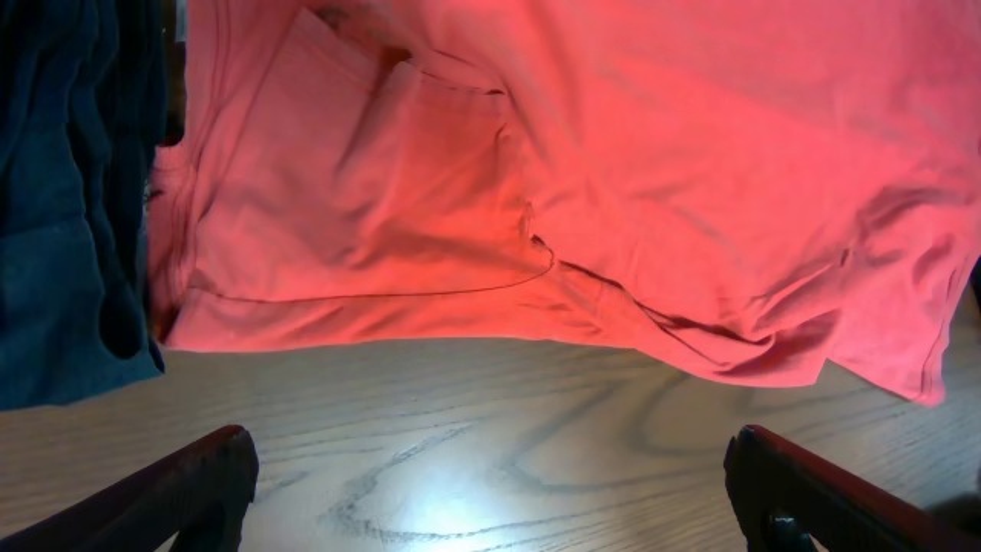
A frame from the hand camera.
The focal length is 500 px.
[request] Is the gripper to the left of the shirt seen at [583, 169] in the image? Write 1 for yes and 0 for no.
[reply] 1
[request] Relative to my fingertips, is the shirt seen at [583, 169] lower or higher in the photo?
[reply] higher
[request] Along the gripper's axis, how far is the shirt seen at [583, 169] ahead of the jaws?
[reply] 288 millimeters
